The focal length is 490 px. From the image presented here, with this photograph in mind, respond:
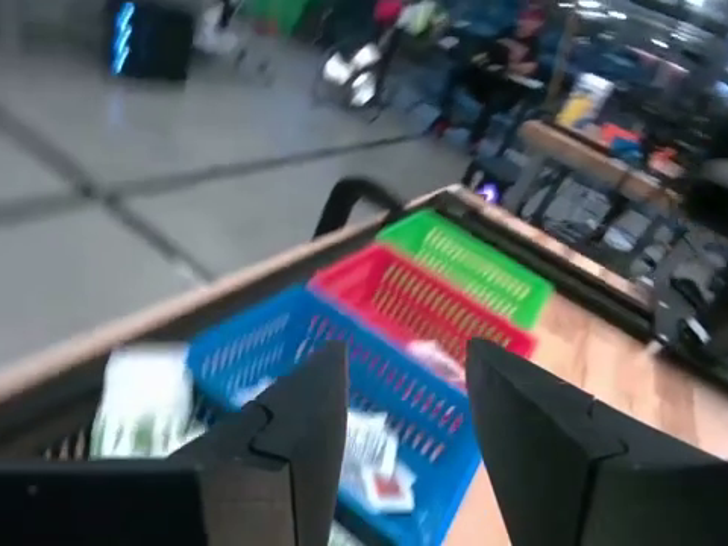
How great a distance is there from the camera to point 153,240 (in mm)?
1823

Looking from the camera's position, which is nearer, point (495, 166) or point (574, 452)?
point (574, 452)

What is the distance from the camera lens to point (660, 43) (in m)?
3.370

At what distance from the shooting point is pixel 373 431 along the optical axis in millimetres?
296

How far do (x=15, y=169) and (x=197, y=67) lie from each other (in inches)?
86.23

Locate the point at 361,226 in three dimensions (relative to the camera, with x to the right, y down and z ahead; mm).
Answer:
(-2, -49, 527)

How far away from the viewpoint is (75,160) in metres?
2.085

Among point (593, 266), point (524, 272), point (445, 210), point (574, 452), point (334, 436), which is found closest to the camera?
point (574, 452)

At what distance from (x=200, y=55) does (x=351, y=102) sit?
1266mm

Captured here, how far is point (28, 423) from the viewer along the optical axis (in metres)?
0.231

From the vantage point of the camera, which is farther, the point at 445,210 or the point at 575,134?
the point at 575,134

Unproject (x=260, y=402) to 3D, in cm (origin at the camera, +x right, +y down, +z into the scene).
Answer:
(-1.6, 1.9, 7.4)

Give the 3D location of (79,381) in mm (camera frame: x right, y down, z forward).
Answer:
(-149, 57, 256)

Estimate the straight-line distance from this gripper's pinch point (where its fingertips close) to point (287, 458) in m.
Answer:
0.055

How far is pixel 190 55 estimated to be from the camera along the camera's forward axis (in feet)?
10.585

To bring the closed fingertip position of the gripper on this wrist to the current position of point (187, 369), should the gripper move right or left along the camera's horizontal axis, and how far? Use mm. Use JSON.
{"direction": "left", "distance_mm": 94}

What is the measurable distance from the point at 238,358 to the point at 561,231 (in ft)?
9.264

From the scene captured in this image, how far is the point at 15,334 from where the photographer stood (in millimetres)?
1285

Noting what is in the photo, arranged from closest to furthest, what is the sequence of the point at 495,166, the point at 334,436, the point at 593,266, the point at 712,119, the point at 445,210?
the point at 334,436
the point at 712,119
the point at 445,210
the point at 593,266
the point at 495,166

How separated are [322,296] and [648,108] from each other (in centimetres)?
169.6

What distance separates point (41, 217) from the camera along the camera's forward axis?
170.4 centimetres

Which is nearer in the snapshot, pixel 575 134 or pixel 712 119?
pixel 712 119

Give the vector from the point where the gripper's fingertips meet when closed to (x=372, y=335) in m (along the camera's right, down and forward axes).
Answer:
(-0.005, 0.020, 0.204)

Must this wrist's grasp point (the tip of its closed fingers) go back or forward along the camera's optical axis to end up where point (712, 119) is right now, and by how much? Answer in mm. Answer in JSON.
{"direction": "forward", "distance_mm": 81}

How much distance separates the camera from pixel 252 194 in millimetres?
2376

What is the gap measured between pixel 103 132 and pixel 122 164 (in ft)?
1.048

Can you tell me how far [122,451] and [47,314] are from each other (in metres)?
1.415
